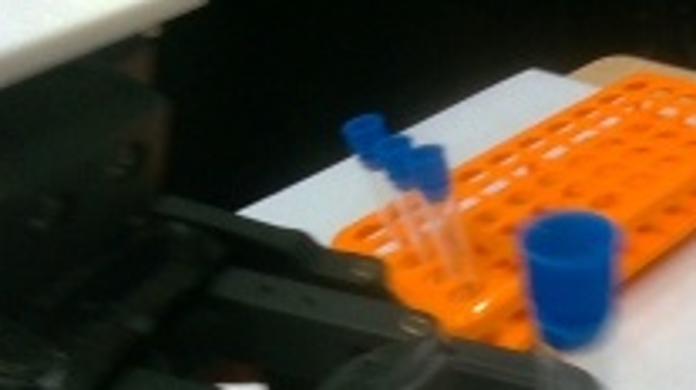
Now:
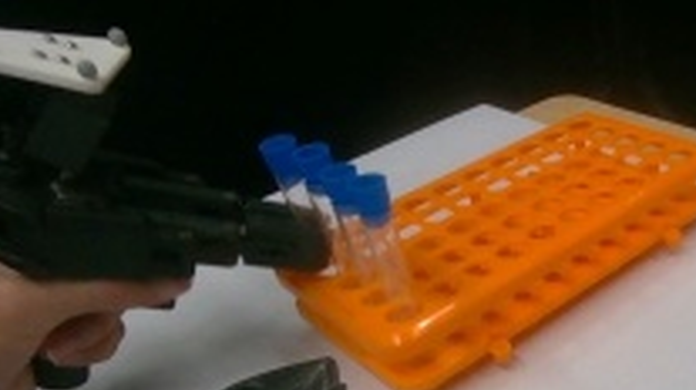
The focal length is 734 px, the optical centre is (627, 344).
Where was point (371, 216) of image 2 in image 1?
[431, 190]
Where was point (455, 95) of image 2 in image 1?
[501, 60]
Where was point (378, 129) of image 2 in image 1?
[427, 98]
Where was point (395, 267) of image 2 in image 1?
[454, 242]
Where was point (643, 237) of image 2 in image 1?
out of view
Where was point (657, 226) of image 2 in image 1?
out of view
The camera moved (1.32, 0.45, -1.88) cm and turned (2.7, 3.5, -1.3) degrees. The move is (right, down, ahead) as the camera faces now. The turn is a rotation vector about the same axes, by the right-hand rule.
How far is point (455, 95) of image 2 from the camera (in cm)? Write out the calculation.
In image 1: (501, 60)
Lens distortion: small
With the camera's turn undone = (501, 60) rotated by (-2.7, -3.5, 1.3) degrees = (463, 93)
Shift in x = 463 - 455 = 8 px, too small to triangulate
Depth by eye ≈ 137.8 cm
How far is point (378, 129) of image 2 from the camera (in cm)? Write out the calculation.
In image 1: (427, 98)
Lens distortion: small
With the camera's turn undone = (427, 98) rotated by (-2.7, -3.5, 1.3) degrees = (387, 127)
Shift in x = 387 - 378 = 9 px, too small to triangulate
Depth by eye ≈ 125.6 cm
